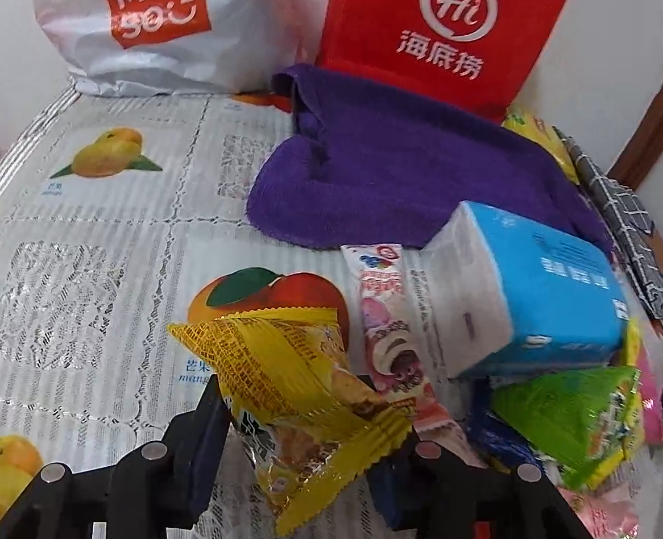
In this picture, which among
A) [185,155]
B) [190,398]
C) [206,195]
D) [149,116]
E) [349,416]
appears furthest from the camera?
[149,116]

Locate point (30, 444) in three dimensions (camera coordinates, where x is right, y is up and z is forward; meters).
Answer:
(-0.129, -0.075, 0.095)

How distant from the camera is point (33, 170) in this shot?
187 mm

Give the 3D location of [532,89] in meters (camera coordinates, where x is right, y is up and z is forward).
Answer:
(0.339, 0.299, 0.452)

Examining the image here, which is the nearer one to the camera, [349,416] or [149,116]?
[349,416]

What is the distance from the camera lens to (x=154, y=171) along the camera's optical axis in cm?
21.4

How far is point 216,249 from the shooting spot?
0.616 feet

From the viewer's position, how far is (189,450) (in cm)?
6.8

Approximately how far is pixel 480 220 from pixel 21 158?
33.8cm

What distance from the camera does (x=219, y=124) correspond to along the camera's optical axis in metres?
0.266

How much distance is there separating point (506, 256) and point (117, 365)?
0.195 meters

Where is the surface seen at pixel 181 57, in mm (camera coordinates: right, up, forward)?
(-128, 197, 253)

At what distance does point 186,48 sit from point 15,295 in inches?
9.65

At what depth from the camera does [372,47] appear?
30.6 centimetres

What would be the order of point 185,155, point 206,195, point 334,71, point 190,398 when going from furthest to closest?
point 334,71 > point 185,155 > point 206,195 > point 190,398

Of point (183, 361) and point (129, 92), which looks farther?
point (129, 92)

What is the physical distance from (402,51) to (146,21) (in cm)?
24.8

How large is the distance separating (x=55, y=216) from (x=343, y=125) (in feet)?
0.830

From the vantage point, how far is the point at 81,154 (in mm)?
209

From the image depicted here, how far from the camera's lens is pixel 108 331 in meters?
0.141

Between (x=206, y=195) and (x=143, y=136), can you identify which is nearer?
(x=206, y=195)

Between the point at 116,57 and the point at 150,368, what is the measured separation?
0.286m

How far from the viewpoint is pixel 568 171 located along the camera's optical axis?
0.428 m
